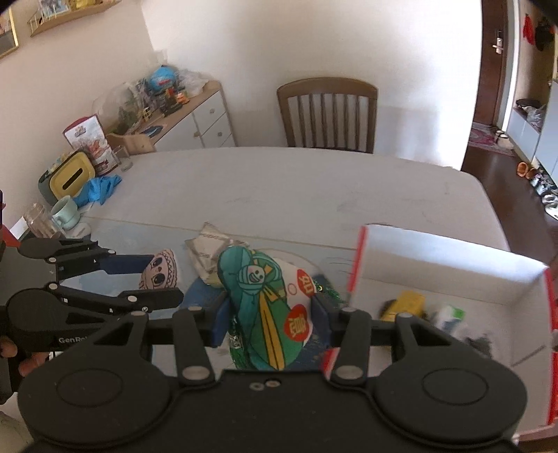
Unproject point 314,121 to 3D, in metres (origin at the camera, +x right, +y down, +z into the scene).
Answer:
(0.190, -0.558, 1.134)

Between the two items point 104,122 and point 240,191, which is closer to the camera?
point 240,191

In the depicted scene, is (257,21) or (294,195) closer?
(294,195)

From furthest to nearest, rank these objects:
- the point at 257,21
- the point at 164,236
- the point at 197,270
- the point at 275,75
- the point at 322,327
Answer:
the point at 275,75 > the point at 257,21 > the point at 164,236 > the point at 197,270 > the point at 322,327

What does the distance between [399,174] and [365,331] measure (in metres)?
0.519

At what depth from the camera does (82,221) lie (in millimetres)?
612

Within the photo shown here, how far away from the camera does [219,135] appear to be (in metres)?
1.222

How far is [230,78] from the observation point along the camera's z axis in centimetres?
111.5

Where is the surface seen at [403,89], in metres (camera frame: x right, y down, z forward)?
(0.589, -0.680, 0.932)

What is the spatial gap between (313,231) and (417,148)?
106.0 cm

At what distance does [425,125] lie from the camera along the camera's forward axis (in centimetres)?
102.3

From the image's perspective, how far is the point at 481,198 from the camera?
422 millimetres

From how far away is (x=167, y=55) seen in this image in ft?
3.441

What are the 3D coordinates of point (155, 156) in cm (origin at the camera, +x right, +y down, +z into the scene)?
(-39.2, -27.3, 76.6)

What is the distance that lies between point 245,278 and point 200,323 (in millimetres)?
39

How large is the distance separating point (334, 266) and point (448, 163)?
1200 mm

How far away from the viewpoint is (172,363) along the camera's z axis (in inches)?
12.68

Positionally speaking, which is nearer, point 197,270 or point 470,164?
point 197,270

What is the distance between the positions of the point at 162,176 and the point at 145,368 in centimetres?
70.1

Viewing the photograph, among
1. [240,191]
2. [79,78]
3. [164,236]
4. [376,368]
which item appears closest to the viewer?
[376,368]

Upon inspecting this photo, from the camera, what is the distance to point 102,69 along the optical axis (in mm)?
769

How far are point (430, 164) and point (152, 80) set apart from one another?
1.267 meters

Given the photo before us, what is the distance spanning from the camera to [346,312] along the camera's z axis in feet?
0.323
